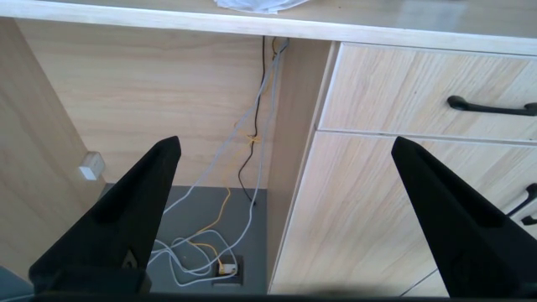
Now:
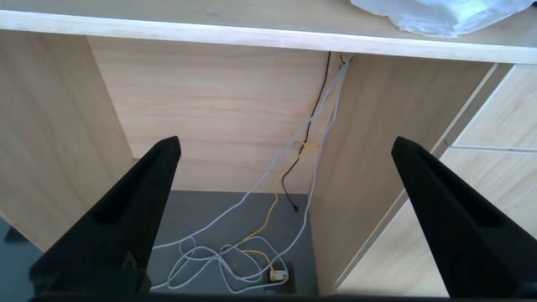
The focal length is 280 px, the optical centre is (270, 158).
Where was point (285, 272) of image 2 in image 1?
[235, 265]
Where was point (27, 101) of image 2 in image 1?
out of view
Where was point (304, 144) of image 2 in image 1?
[255, 138]
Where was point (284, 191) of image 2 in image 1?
[241, 186]
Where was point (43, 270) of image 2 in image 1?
on the gripper
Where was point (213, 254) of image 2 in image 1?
[164, 247]
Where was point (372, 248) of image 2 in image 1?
[288, 240]
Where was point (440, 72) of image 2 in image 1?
[316, 56]
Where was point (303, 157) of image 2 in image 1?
[255, 151]
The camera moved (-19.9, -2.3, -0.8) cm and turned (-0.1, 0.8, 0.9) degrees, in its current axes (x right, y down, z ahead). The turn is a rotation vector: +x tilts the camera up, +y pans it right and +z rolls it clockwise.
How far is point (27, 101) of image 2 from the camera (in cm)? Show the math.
Match in image 1: out of view, so can't triangulate
Estimated depth ≈ 56.0 cm
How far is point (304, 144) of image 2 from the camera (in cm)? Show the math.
Match in image 1: (255, 138)
Lens distortion: small
Corrected for the turn = (255, 138) rotated by (0.1, -0.8, -0.9) degrees = (251, 138)
Parallax in x = 251 - 304 = -53 px
Pixels from centre = 251 - 270 = -19 px
Depth = (focal length × move right - pixels from centre × move ahead) / parallax = (280 × (-19.9) - (-19) × (-0.8)) / (-53) = (-5572 - 15.2) / (-53) = -5587.2 / (-53) = 105.4 cm
